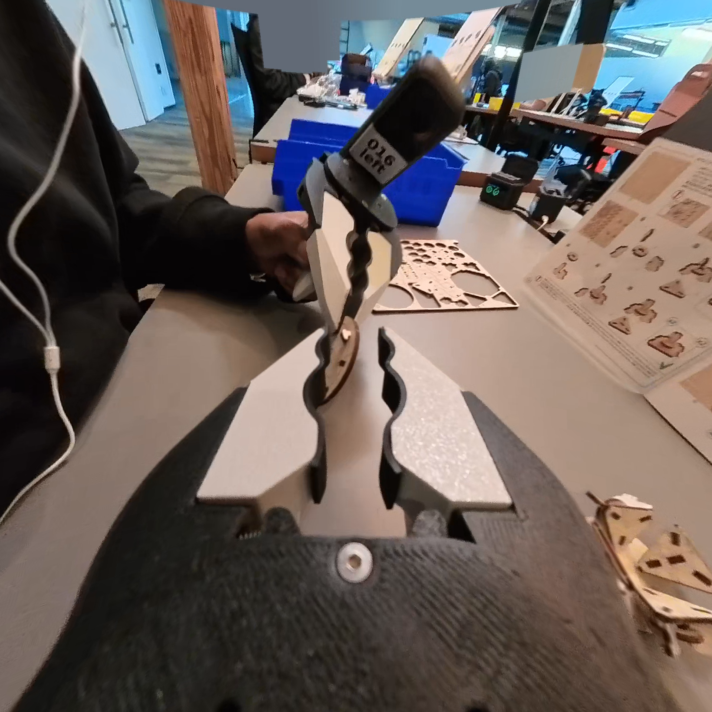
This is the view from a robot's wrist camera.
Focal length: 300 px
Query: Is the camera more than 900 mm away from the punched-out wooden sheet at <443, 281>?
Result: no
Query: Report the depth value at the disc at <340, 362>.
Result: 151 mm or so.
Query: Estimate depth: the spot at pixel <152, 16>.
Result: Approximately 4035 mm.
